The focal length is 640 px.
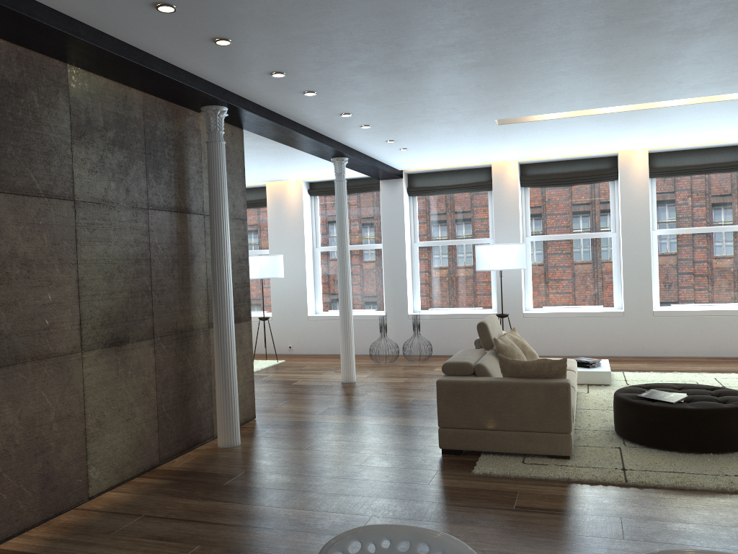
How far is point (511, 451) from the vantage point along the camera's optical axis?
4798mm

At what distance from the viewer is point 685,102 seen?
649 cm

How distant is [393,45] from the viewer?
437 cm

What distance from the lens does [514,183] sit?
32.3 ft

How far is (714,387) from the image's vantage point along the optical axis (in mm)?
5395

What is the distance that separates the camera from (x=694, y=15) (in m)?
4.05

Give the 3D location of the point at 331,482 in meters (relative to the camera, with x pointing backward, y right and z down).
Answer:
(-4.46, -0.26, 1.43)

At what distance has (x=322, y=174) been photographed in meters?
10.4

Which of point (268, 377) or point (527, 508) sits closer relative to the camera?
point (527, 508)

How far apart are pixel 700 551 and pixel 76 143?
13.8 ft

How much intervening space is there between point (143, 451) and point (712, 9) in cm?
492

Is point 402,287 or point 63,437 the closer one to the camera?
point 63,437

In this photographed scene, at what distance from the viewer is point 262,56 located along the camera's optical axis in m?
4.50

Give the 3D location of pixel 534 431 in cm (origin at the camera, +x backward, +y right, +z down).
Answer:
(-475, 123, 115)

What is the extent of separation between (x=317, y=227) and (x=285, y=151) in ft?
10.5

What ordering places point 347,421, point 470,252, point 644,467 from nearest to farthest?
1. point 644,467
2. point 347,421
3. point 470,252

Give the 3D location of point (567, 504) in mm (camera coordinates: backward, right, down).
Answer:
(-3878, 1205, 1380)

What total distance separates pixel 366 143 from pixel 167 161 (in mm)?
3160

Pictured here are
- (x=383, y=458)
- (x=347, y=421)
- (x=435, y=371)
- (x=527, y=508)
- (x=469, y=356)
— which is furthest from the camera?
(x=435, y=371)

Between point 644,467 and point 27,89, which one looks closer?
point 27,89

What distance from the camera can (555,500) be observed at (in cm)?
396

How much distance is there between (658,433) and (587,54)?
9.44 ft

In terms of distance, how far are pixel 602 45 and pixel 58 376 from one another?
4.33 meters
